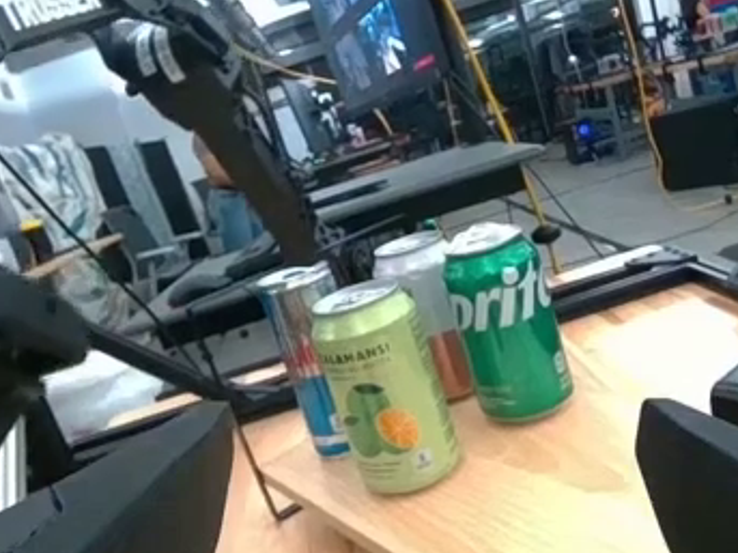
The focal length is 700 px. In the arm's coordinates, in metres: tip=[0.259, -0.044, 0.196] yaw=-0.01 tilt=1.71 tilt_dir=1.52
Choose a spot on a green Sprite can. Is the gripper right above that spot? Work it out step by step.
Green Sprite can: at (508, 323)
Spot straight below the gripper: below the image
Error right in the image ≈ 0.052 m
Error up in the image ≈ 0.330 m
Image right, in the arm's axes = (cos(yaw), sin(yaw)) = (cos(-0.01), sin(-0.01)) = (1.000, -0.010)
Image up, in the arm's axes = (-sin(yaw), cos(yaw)) = (0.010, 1.000)
Move = error right · image right + error up · image up = 0.052 · (1.000, -0.010) + 0.330 · (0.010, 1.000) = (0.055, 0.329) m
Goal = tip + move = (0.259, -0.044) + (0.055, 0.329) = (0.314, 0.285) m
Length of the move = √(0.055² + 0.329²) = 0.334 m
Lined up (within 0.02 m)? 0.334 ≥ 0.02, so no
